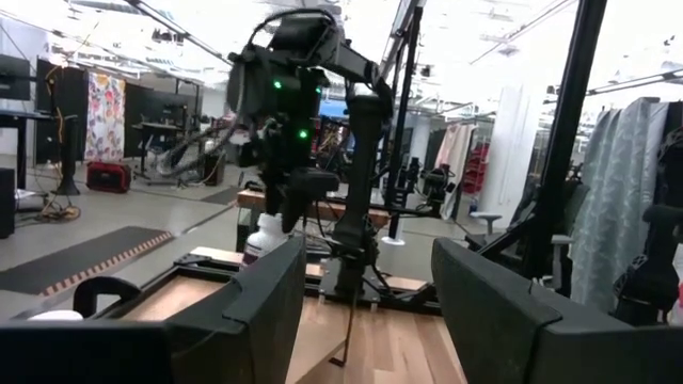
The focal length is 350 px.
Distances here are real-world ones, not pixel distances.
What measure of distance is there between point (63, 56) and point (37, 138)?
180.1 cm

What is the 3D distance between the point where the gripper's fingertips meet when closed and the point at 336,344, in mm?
430

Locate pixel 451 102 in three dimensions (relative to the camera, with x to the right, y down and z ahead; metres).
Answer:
(1.529, -1.302, 4.875)

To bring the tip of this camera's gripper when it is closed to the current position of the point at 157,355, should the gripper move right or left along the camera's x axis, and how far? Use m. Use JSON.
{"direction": "left", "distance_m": 0.029}

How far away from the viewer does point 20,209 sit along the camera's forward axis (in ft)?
10.298

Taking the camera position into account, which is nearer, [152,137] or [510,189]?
[510,189]

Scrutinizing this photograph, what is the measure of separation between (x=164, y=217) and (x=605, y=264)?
408.6 cm

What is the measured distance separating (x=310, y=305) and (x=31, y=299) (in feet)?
7.243

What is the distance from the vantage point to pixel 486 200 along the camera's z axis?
15.238 feet

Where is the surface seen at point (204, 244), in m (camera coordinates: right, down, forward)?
(-1.293, 0.462, 3.195)

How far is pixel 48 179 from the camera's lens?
4.025 meters

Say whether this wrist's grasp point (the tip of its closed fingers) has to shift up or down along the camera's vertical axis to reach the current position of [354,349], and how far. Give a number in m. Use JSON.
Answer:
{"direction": "down", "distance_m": 0.234}

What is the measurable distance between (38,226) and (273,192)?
369.7 cm

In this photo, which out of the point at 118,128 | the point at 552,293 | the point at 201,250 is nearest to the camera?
the point at 552,293

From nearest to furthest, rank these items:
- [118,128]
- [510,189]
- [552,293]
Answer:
[552,293] → [510,189] → [118,128]

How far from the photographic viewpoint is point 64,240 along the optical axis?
2836 millimetres

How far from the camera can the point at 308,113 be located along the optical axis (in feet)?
1.465

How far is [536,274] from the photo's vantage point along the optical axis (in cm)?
69.4

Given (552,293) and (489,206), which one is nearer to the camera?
(552,293)

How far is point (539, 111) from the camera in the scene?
4041mm

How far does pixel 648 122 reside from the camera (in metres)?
2.314

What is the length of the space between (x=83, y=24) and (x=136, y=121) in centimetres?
143.7

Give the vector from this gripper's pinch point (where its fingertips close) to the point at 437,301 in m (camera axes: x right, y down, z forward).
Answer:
(0.188, 0.207, 0.623)

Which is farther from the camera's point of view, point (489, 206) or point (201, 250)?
point (489, 206)

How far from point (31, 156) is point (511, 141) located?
558.3 cm

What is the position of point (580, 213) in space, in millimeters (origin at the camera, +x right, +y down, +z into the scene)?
(1849, 148, 2680)

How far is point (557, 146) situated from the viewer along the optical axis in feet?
2.166
